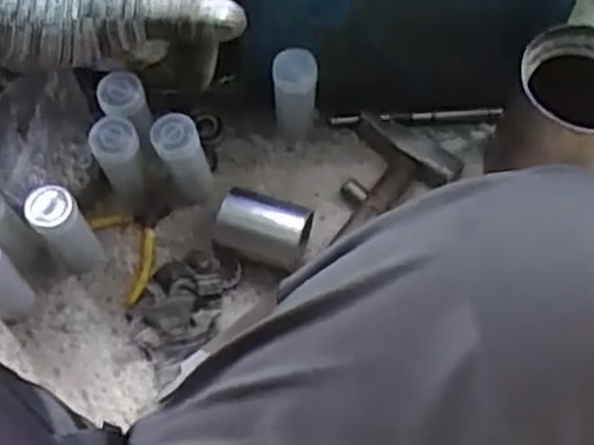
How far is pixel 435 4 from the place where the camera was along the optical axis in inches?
30.46

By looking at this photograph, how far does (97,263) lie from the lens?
33.74 inches

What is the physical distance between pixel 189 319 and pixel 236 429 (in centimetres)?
47.2

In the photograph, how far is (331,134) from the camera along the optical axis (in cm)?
91.5

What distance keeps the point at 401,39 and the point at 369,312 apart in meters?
0.549

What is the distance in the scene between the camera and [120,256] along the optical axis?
34.04 inches

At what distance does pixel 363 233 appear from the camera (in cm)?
38.5

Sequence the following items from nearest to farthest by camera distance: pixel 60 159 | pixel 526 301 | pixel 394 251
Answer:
pixel 526 301 → pixel 394 251 → pixel 60 159

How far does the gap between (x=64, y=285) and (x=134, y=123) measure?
0.186m

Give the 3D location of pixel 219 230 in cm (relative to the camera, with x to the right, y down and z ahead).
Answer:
(-7.6, 0.8, 82.1)

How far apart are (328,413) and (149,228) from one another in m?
0.584

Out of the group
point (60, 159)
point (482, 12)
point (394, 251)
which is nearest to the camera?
point (394, 251)

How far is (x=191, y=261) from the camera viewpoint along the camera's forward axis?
0.840m

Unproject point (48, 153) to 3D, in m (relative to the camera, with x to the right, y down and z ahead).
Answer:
(-0.253, -0.070, 0.857)

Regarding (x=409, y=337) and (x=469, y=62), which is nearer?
(x=409, y=337)

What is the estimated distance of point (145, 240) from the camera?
2.821 ft

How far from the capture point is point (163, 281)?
0.836 metres

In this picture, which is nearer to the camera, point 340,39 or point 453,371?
point 453,371

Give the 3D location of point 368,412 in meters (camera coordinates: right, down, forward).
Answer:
(0.025, 0.068, 0.296)

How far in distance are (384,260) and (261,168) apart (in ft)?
1.904

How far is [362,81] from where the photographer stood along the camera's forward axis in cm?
89.0

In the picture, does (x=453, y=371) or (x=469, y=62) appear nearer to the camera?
(x=453, y=371)

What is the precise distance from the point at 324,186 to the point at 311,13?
0.590 feet
